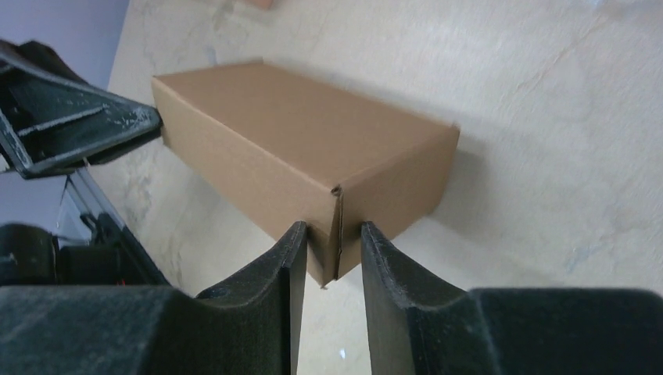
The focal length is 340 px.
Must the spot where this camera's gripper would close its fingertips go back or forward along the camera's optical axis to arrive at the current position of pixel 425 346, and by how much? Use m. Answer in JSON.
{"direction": "back", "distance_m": 0.097}

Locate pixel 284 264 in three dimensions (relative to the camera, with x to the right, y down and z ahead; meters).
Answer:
(-0.015, 0.020, 0.094)

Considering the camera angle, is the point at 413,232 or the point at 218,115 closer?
the point at 218,115

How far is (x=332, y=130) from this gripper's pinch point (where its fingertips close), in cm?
5.2

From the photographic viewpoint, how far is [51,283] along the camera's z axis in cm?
35.8

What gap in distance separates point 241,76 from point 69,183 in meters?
0.572

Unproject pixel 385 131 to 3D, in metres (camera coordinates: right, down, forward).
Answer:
(0.024, -0.031, 0.172)

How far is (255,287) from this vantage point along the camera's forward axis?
77 millimetres

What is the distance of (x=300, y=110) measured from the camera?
7.65 inches

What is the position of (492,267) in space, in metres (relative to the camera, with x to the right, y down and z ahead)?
(0.086, 0.041, 0.188)

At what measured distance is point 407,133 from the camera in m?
0.172

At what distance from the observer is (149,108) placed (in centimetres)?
23.2

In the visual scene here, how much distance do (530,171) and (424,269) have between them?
12.4 cm

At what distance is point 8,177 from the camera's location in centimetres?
57.0

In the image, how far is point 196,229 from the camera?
1.204ft

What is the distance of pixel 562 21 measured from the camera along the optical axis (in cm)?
17.7

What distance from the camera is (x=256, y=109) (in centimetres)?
19.3

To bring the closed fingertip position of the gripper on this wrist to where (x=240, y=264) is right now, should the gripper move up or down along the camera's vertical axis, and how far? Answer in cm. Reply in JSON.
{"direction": "down", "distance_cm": 5.2}

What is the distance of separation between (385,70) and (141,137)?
0.190m

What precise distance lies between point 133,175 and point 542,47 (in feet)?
1.624

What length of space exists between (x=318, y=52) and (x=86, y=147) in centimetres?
18.2

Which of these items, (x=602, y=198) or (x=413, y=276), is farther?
(x=602, y=198)

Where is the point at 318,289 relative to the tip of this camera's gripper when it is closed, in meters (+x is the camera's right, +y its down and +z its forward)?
(-0.013, 0.059, 0.111)

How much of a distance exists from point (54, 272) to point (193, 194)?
17.4 centimetres

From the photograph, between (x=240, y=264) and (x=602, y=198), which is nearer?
(x=602, y=198)

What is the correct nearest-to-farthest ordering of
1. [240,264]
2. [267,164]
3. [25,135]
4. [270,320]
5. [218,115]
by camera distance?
[270,320] → [267,164] → [218,115] → [25,135] → [240,264]

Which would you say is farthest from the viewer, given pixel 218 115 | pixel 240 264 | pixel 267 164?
pixel 240 264
